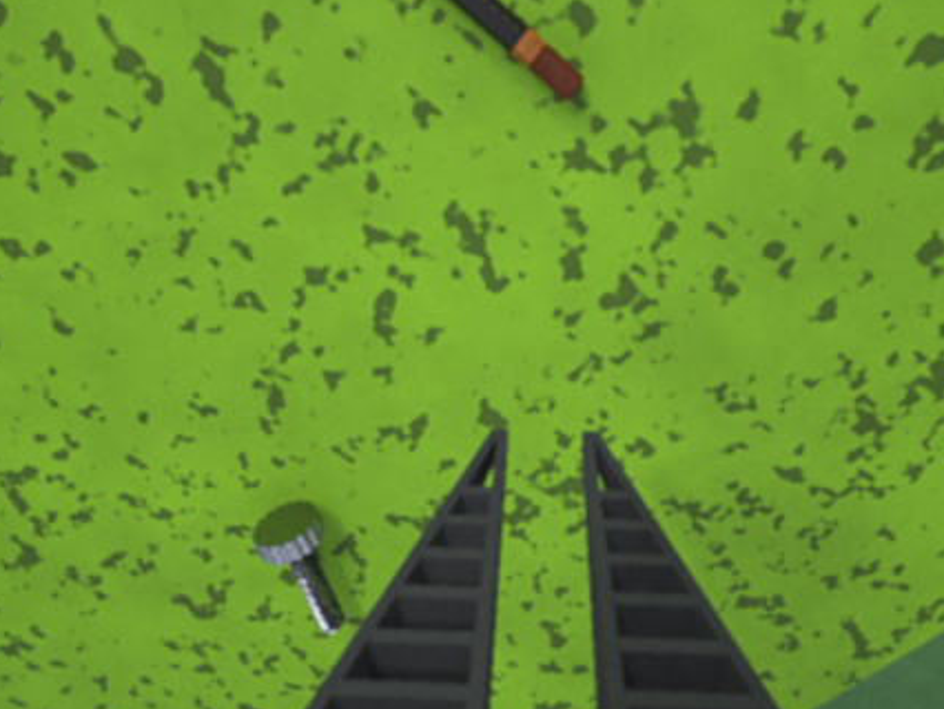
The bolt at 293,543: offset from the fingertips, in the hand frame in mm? Left: 85 mm, down: 83 mm, forward: 49 mm
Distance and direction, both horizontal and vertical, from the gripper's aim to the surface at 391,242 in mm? Left: 47 mm, up: 20 mm
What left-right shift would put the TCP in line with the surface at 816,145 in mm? Right: 74 mm
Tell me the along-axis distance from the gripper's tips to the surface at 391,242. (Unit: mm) 70 mm
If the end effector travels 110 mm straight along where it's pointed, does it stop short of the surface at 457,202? No
